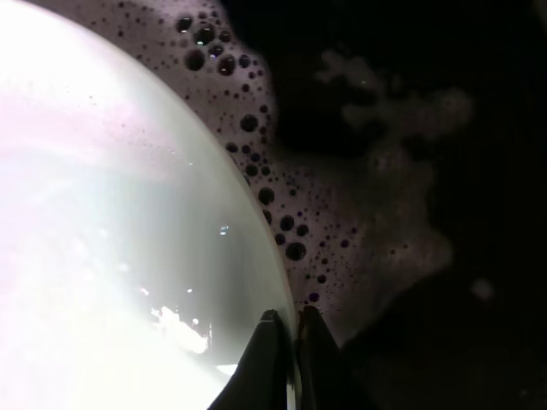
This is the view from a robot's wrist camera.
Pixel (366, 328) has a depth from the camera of 11cm.
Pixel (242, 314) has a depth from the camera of 11cm.
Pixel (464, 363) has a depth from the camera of 11cm.
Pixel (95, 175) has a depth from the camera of 11cm.
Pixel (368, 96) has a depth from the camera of 10cm.
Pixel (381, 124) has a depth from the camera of 10cm.
